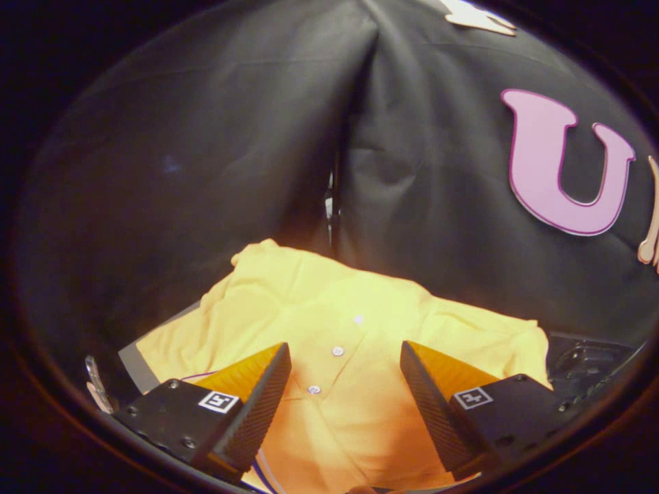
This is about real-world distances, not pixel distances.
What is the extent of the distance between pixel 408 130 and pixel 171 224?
0.46 m

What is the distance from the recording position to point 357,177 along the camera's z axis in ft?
1.48

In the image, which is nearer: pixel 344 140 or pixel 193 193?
pixel 193 193

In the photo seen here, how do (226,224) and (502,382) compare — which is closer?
(502,382)

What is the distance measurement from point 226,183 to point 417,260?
425mm

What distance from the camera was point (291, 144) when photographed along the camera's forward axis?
0.34m

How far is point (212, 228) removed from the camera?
1.074 feet

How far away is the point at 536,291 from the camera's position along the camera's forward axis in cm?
32.4

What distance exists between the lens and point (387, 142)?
0.40 meters

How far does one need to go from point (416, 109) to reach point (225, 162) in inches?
14.42

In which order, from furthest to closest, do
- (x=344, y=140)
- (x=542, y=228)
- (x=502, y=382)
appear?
(x=344, y=140)
(x=542, y=228)
(x=502, y=382)

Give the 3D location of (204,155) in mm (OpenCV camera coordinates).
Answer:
(-182, -151, 262)

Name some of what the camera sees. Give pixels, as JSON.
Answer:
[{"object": "yellow button-up shirt", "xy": [352, 329]}]

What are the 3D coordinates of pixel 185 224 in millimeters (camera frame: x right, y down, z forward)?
(-222, -42, 292)

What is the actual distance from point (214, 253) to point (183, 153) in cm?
19.5

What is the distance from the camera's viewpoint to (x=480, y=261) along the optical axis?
1.287ft

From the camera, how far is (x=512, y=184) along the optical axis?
286mm

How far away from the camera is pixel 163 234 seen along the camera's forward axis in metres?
0.27
